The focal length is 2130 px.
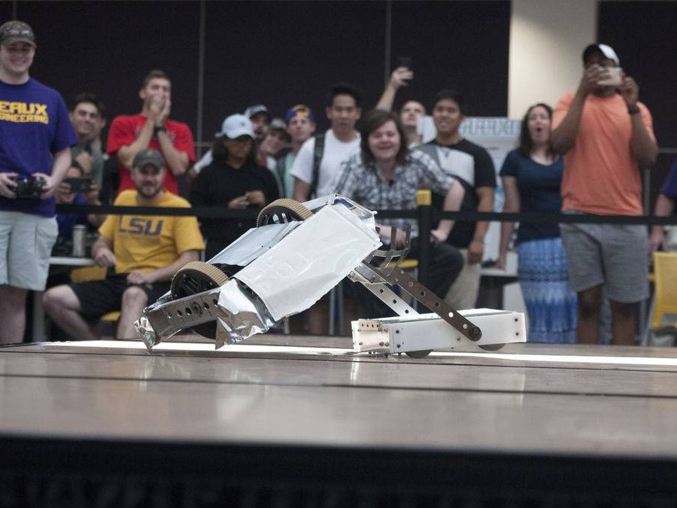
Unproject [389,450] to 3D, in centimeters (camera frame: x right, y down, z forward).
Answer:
(4, 15, 160)

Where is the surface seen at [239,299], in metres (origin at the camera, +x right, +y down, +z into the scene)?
(-0.15, 0.07, 3.21)

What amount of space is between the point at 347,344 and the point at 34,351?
3.34 feet

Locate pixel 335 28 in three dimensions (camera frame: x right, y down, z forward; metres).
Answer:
(-0.02, -1.61, 15.18)

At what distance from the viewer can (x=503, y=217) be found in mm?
7135

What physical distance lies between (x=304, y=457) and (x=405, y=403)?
634mm

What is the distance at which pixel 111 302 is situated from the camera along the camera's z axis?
8356mm

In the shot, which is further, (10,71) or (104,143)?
(104,143)

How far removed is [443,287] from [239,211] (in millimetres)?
975

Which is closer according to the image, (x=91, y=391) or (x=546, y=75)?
(x=91, y=391)

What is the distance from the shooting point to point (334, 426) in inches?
72.6

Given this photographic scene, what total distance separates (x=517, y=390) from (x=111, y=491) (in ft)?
3.14

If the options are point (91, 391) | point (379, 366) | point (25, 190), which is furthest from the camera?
point (25, 190)

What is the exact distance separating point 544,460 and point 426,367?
1673 millimetres

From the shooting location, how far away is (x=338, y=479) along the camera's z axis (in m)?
1.61

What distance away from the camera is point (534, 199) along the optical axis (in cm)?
856

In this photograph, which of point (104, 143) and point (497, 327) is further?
point (104, 143)

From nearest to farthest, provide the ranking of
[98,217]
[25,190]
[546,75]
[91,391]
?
[91,391] < [25,190] < [98,217] < [546,75]

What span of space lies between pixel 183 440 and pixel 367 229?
187 cm

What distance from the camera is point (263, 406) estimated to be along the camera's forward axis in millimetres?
2127

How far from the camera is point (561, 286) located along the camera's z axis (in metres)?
7.69

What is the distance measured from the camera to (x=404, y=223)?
766cm

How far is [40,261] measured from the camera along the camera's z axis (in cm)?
739
